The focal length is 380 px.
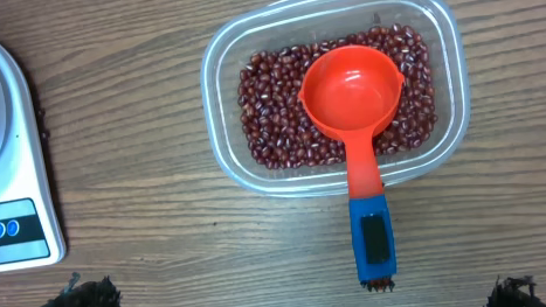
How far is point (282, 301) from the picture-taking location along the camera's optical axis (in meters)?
0.315

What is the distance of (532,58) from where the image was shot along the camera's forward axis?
0.866 feet

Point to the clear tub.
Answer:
(447, 84)

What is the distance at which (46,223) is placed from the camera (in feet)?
1.116

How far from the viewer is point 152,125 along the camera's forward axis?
13.17 inches

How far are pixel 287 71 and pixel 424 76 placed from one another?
96 mm

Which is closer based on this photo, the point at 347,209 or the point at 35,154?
the point at 347,209

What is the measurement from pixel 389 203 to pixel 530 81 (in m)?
0.137

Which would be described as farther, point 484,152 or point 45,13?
point 45,13

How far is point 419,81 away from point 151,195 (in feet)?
0.778

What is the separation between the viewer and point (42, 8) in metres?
0.355

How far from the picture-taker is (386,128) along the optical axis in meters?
0.256

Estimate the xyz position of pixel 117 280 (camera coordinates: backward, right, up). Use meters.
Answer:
(-0.349, -0.139, -0.115)

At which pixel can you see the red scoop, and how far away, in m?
(351, 89), 0.265 m

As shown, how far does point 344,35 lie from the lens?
268 mm

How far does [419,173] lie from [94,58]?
0.945 ft

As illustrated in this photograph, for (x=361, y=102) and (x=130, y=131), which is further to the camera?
(x=130, y=131)

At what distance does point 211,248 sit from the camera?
32.7 cm

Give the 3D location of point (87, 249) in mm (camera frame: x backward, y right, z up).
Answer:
(-354, -167, -87)
